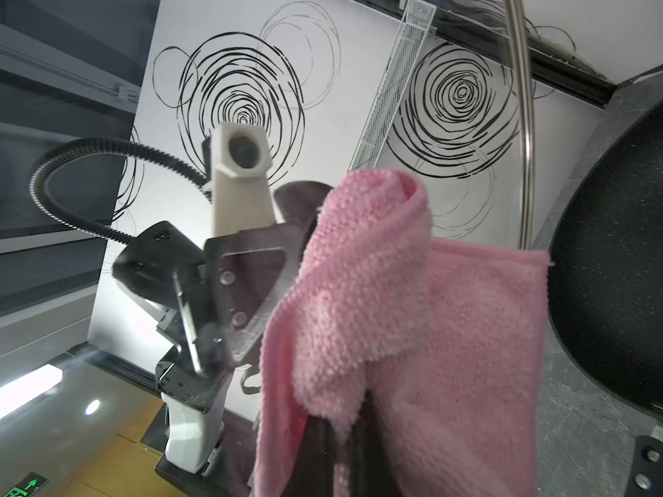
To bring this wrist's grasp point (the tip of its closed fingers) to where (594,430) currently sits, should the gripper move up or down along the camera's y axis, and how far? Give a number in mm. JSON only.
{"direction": "down", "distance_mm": 145}

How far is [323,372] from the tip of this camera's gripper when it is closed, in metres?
0.037

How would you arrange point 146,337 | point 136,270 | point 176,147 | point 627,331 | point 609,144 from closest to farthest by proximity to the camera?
1. point 136,270
2. point 627,331
3. point 609,144
4. point 176,147
5. point 146,337

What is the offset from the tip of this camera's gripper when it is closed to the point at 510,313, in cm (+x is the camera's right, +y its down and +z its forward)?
(5.9, -2.9, 0.1)

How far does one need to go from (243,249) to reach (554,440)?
45.8cm

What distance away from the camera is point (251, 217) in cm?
19.2

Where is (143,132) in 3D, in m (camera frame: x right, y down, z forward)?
(-0.461, -0.267, 0.700)

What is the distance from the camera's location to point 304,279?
7.2 cm

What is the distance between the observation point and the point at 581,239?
34.3cm

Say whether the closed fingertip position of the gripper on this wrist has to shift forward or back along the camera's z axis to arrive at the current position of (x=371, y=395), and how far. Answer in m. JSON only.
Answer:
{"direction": "back", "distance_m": 0.022}

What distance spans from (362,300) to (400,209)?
0.079ft

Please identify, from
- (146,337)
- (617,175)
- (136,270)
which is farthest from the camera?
(146,337)

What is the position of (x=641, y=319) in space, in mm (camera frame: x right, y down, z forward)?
(332, 71, 284)

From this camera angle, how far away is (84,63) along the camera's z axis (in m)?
2.022

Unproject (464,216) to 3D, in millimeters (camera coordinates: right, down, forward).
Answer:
(304, -68, 621)

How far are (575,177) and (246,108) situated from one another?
2.253 feet

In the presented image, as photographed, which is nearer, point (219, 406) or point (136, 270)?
point (136, 270)

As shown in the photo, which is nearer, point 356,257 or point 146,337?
point 356,257

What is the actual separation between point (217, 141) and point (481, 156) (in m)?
0.590

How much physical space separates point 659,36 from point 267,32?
0.683m

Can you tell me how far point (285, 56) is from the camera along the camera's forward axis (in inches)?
24.24

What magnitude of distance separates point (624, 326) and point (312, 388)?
39.3 cm

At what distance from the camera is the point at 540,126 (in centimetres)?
56.4

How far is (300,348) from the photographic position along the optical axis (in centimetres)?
7.1

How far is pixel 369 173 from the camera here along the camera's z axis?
0.078 m

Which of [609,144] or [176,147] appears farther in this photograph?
[176,147]

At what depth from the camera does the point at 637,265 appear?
30.5 centimetres
